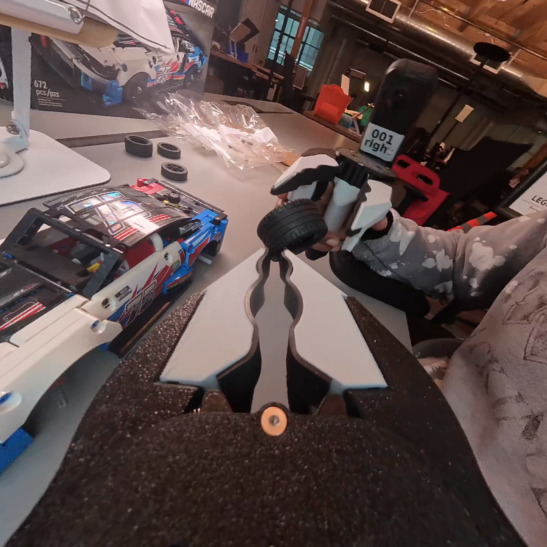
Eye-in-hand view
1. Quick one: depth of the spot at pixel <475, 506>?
0.04 m.
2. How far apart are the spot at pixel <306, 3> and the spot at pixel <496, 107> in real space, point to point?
4.44 m.
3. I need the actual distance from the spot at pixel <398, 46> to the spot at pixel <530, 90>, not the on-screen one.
2.67 m.
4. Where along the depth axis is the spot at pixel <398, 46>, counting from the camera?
4.83 m.
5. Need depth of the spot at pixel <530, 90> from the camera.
4.40 m.
